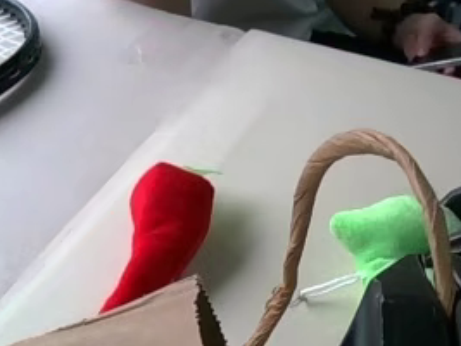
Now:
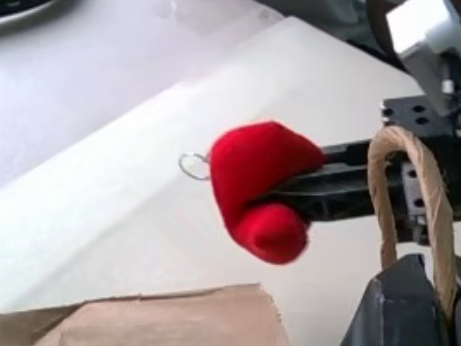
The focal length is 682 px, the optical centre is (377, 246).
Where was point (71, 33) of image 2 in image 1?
[51, 102]
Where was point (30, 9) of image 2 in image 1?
[7, 90]
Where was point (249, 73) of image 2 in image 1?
[224, 97]
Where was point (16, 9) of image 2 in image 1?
out of view
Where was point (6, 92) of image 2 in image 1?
[7, 176]
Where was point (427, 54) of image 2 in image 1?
moved
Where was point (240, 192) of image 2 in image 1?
moved
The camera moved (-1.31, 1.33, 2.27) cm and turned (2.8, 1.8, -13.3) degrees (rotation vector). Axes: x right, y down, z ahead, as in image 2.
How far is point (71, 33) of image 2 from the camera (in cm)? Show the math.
In image 1: (51, 102)
Lens distortion: small
With the camera's turn undone = (51, 102) rotated by (-2.8, -1.8, 13.3) degrees = (67, 61)
Shift in y = 61 - 33 = 28 px
Pixels from centre = 61 - 246 = -185 px
Depth = (focal length * move down - pixels from centre * move ahead) / shift = (682 * 1.33 - (-185) * 2.27) / 28 = (907.06 - (-419.95)) / 28 = 1327.01 / 28 = 47.4 cm
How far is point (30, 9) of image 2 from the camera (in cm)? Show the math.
In image 1: (7, 90)
Lens distortion: too large to triangulate
Estimated depth ~ 47.3 cm
